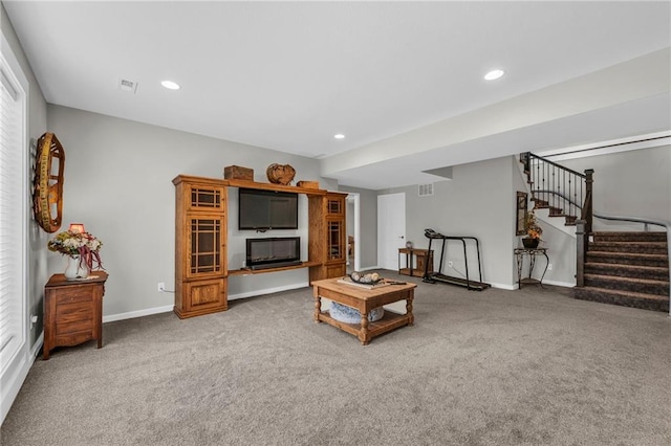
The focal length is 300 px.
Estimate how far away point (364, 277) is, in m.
3.502
